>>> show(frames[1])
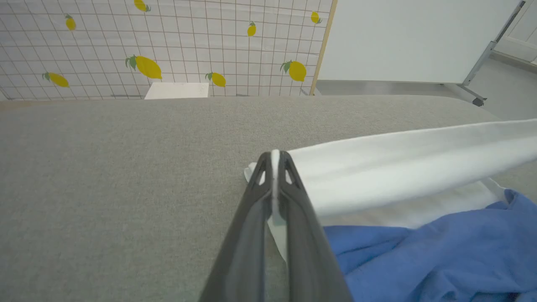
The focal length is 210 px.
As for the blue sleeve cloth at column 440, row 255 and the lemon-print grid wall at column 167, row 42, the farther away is the lemon-print grid wall.
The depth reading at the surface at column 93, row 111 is 34.0 cm.
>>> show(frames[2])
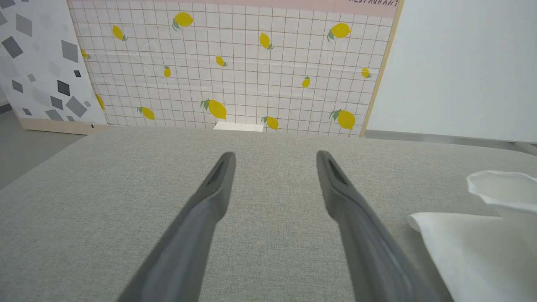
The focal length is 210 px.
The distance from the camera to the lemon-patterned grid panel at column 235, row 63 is 85.8 cm.
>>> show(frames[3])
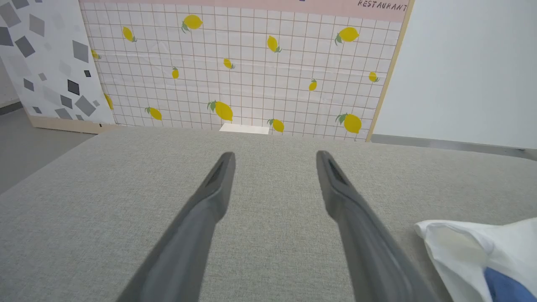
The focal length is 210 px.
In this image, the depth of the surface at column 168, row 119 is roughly 103.4 cm.
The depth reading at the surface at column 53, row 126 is 113.0 cm.
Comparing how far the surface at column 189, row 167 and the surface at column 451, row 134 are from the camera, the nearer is the surface at column 189, row 167.
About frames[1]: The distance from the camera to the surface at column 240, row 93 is 93.6 cm.
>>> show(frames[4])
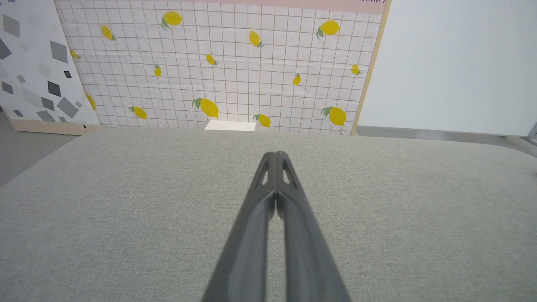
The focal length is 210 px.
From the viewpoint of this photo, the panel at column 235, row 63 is 85.9 cm away.
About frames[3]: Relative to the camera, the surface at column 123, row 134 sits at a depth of 44.7 cm.
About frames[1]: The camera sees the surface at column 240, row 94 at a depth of 93.9 cm.
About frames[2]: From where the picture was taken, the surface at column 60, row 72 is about 92.0 cm away.
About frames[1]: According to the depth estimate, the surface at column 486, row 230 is 19.8 cm from the camera.
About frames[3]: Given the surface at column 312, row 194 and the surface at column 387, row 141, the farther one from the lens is the surface at column 387, row 141.
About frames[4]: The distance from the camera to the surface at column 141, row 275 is 19.8 cm.
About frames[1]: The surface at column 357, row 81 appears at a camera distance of 118.8 cm.
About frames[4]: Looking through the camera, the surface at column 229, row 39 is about 81.5 cm away.
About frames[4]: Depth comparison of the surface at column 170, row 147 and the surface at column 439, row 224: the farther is the surface at column 170, row 147.
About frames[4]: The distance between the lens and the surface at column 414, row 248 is 22.8 cm.
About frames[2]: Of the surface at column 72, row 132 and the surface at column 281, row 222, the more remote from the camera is the surface at column 72, row 132.
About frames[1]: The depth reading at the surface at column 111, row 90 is 83.0 cm.
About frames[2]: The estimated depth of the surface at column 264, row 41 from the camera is 80.9 cm.
